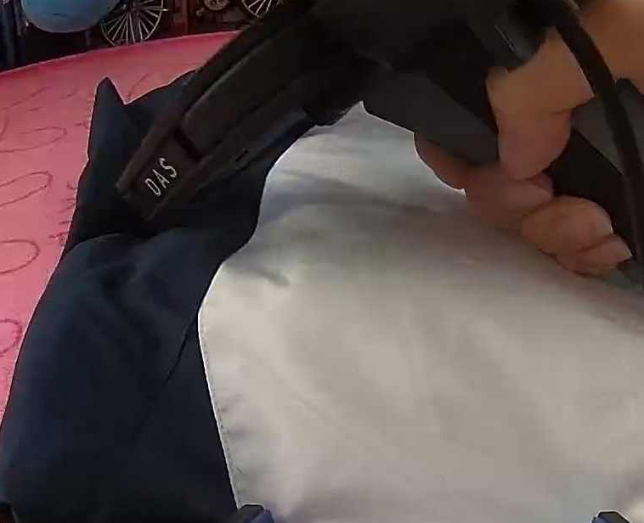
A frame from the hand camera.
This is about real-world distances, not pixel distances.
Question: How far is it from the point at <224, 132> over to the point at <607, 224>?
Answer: 10 cm

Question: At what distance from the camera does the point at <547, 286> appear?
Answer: 16 cm

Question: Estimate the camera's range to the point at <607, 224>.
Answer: 15 cm

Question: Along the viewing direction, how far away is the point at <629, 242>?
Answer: 15 cm

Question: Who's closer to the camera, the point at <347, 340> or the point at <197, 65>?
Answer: the point at <347, 340>

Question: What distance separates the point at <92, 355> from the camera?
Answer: 13 cm

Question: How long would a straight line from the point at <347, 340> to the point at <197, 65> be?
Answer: 29 cm

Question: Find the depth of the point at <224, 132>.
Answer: 15 cm

